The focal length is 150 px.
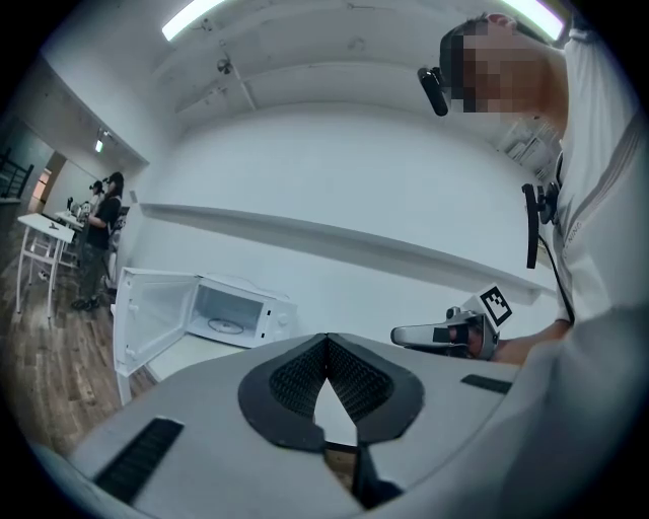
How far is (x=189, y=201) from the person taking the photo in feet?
3.60

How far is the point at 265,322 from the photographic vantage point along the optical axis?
1.962ft

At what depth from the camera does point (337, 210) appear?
2.913 feet

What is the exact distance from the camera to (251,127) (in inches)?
51.05

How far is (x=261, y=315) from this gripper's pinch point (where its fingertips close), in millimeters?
596

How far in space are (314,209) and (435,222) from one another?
2.486 feet

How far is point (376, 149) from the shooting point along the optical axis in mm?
1006

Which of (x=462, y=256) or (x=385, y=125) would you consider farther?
(x=385, y=125)

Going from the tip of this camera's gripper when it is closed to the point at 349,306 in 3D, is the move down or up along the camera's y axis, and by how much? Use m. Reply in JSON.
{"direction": "down", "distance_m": 0.234}

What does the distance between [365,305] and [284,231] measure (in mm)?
746

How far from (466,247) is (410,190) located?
1.728ft

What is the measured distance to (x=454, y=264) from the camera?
0.86 meters

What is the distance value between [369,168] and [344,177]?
0.661 ft

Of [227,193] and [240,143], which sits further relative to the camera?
[240,143]

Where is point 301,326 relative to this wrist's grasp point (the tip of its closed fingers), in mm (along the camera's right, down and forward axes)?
(-157, 366, 790)

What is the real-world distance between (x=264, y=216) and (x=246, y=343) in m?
0.78

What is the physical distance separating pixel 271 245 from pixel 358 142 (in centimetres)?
107.2

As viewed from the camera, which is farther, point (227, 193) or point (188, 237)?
point (188, 237)

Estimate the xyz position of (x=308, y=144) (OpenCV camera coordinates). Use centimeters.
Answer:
(-14.0, -95.5, 108.4)

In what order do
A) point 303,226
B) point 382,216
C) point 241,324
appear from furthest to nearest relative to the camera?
point 303,226, point 382,216, point 241,324

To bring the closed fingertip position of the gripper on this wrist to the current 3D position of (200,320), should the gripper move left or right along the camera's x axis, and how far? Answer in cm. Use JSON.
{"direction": "left", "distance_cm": 57.6}

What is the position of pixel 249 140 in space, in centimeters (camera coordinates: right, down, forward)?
(-76.1, -120.4, 121.4)

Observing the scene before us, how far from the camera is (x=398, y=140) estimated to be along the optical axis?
1.02m

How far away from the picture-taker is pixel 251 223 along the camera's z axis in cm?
111.9

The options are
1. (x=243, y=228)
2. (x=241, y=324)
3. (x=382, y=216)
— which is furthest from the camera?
(x=243, y=228)

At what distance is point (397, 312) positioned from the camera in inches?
33.90

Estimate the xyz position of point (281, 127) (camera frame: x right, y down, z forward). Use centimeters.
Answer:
(-44.3, -133.0, 121.5)
